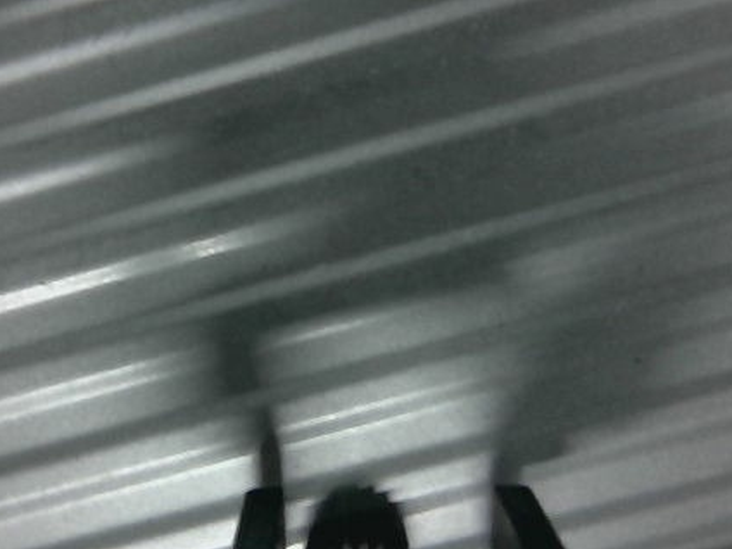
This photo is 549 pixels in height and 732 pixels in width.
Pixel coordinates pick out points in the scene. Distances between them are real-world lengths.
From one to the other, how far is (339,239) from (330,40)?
36mm

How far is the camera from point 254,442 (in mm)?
155

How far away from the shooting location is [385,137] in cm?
14.5

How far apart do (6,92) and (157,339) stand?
2.08 inches

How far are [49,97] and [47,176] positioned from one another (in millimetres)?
14

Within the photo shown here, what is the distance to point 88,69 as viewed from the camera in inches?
5.52

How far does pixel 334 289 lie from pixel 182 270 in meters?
0.029

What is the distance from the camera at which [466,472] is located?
158 mm

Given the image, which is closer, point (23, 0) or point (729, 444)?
point (23, 0)

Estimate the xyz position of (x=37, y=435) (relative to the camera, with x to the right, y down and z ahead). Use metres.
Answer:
(-0.063, 0.031, 0.153)

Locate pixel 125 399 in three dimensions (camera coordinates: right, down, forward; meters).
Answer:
(-0.046, 0.024, 0.152)

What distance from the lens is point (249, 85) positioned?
14.2 centimetres

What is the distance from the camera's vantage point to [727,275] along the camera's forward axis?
152mm

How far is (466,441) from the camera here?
0.514 ft

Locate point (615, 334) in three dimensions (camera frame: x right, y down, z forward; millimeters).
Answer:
(47, 11, 153)

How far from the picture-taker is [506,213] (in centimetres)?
14.8

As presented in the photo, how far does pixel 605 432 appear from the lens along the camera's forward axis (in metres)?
0.157

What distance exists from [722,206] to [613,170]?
2.2cm
